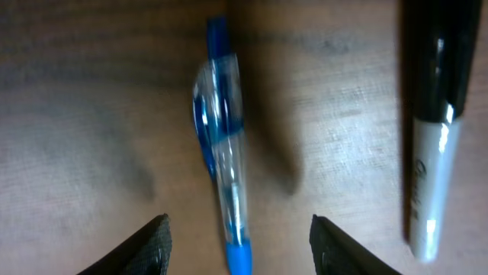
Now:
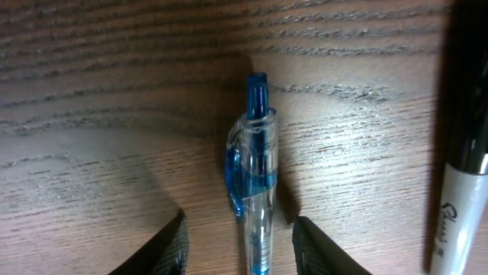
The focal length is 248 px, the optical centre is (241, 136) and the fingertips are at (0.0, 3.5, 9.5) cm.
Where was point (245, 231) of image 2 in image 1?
[218, 187]
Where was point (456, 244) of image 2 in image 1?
[428, 204]
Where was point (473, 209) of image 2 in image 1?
[441, 161]
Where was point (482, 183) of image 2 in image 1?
[446, 134]
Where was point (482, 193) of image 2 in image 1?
[447, 145]
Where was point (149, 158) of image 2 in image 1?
[124, 111]
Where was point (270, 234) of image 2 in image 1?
[242, 188]
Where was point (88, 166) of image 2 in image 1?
[68, 119]
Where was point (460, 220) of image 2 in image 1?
[429, 176]
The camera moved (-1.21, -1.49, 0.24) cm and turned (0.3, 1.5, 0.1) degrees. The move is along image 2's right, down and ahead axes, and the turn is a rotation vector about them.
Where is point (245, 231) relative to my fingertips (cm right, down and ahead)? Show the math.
In image 1: (218, 187)
Lens distortion: small
Corrected for the turn = (218, 187) rotated by (-0.3, -1.5, -0.1) degrees = (211, 189)
Parallax in y = 189 − 231 = -42 px
Pixels from centre = 189 − 136 = 53 px
Depth = (focal length × move down − pixels from centre × move ahead) / parallax = (248 × (-1.49) − 53 × 0.24) / (-42) = (-369.52 − 12.72) / (-42) = -382.24 / (-42) = 9.1 cm
Right of the camera = (x − centre x) × depth / focal length = (245 − 241) × 9.1 / 248 = 0.1 cm
Down from the camera = (y − centre y) × depth / focal length = (231 − 136) × 9.1 / 248 = 3.5 cm
Offset = (right, down, depth) − fingertips = (0.1, 3.5, 9.1) − (0.0, 3.5, 9.5) = (0.1, 0.0, -0.4) cm
Would closing now pinch that exact spot? yes
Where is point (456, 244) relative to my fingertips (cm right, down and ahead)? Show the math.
In image 1: (428, 204)
Lens distortion: small
Corrected for the turn = (428, 204) rotated by (-0.3, -1.5, -0.1) degrees = (418, 204)
Parallax in y = 204 − 244 = -40 px
Pixels from centre = 204 − 136 = 68 px
Depth = (focal length × move down − pixels from centre × move ahead) / parallax = (248 × (-1.49) − 68 × 0.24) / (-40) = (-369.52 − 16.32) / (-40) = -385.84 / (-40) = 9.6 cm
Right of the camera = (x − centre x) × depth / focal length = (456 − 241) × 9.6 / 248 = 8.3 cm
Down from the camera = (y − centre y) × depth / focal length = (244 − 136) × 9.6 / 248 = 4.2 cm
Offset = (right, down, depth) − fingertips = (8.3, 4.2, 9.6) − (0.0, 3.5, 9.5) = (8.3, 0.7, 0.1) cm
Would closing now pinch that exact spot? no
